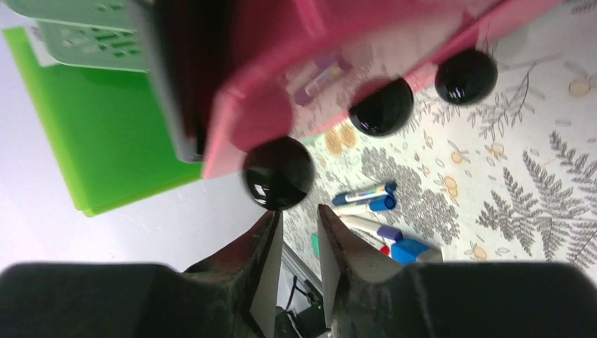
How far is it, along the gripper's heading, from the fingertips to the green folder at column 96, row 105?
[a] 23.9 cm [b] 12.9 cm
a
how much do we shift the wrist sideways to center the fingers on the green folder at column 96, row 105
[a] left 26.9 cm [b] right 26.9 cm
a
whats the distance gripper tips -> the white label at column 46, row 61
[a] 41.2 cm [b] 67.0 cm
a
